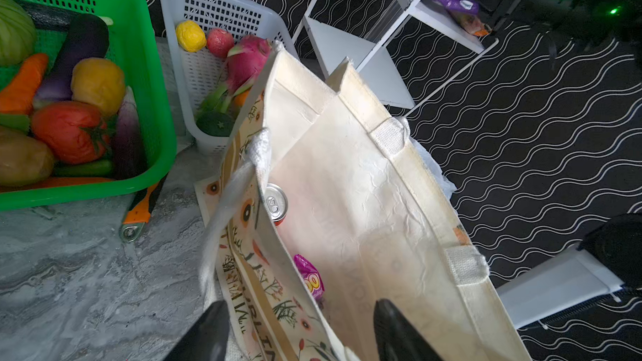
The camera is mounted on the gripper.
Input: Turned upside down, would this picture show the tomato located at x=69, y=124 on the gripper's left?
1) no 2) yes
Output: 1
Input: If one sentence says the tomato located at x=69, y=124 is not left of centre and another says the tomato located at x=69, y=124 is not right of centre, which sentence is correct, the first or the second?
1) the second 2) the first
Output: 1
